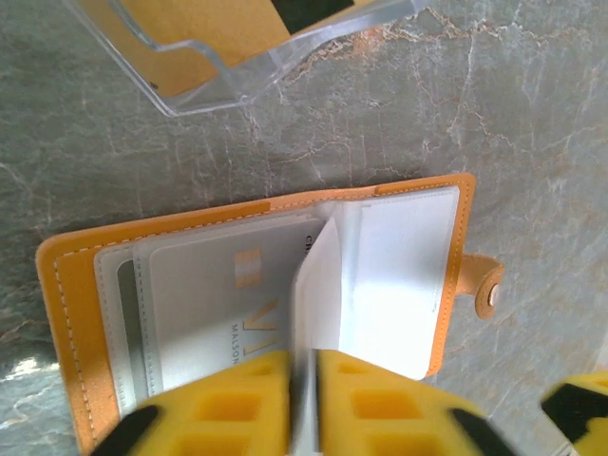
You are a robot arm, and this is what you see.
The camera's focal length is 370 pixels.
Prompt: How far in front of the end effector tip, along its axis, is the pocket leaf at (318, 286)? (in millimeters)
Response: 27

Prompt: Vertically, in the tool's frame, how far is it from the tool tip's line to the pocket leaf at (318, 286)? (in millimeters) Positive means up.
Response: 6

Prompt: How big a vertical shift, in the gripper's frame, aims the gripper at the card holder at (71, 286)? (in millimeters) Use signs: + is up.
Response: 26

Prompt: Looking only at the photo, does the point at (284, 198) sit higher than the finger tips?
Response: yes

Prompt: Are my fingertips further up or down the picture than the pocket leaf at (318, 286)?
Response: down

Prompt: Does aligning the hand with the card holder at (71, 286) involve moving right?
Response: no

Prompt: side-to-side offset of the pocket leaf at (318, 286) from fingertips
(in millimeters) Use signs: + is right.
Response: 4

